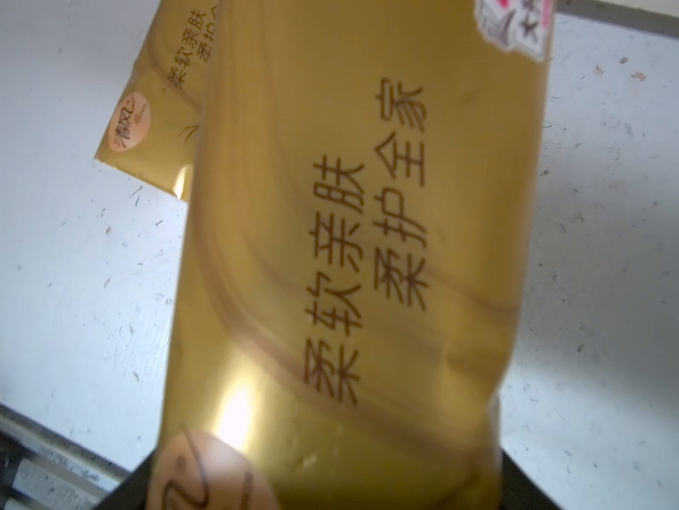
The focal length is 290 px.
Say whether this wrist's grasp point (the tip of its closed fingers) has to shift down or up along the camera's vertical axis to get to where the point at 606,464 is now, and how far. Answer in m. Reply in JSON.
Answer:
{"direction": "down", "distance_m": 0.077}

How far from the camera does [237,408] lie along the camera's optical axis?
61 mm

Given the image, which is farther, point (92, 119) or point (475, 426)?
point (92, 119)

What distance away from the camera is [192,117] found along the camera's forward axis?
142 mm

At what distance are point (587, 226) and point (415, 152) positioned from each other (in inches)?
8.17

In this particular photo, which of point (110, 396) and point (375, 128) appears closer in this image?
point (375, 128)

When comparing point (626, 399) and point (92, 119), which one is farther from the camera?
point (92, 119)

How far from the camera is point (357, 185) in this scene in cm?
6.4

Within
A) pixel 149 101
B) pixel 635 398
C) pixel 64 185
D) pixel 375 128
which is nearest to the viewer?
pixel 375 128

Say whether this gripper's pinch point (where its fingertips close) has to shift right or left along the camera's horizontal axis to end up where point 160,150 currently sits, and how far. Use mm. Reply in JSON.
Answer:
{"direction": "left", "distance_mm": 88}

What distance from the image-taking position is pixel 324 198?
0.208ft

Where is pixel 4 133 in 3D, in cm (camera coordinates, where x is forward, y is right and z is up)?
(22.5, -29.1, 9.8)

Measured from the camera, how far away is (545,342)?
0.20m

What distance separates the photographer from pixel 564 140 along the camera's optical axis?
0.21 meters

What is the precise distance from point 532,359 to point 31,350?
1.246ft

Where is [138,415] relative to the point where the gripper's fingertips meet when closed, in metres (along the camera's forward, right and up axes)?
(0.114, -0.148, -0.065)

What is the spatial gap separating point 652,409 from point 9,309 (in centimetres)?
47.7

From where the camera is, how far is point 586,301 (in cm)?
20.4

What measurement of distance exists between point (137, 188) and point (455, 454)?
26.0 cm

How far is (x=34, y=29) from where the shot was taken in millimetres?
230

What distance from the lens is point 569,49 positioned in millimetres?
213

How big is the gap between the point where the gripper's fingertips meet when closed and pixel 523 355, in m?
0.17

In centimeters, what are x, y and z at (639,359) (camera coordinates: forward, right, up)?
(20.1, 19.5, -6.3)

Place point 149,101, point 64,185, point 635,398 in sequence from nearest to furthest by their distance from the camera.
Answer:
point 149,101 → point 635,398 → point 64,185

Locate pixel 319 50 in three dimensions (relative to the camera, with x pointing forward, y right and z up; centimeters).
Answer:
(6.4, -0.5, 4.3)

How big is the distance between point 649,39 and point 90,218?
43.5 centimetres

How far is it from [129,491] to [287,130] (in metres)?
0.08
